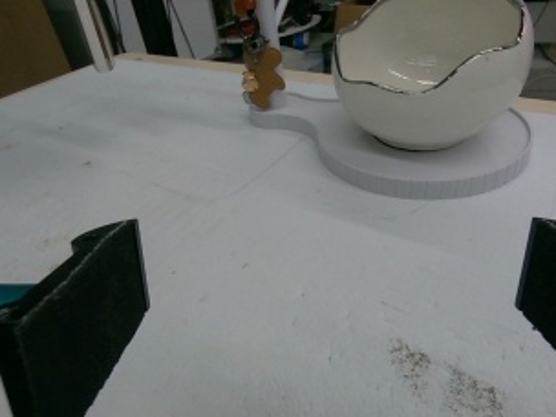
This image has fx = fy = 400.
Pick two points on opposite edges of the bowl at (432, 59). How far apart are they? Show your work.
True span ≈ 12.7 cm
Opposite edges: (333, 74), (527, 74)
Apparent span = 527 − 333 = 194 px
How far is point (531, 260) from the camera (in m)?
0.088
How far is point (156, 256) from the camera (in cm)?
25.8
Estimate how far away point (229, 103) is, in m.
0.455
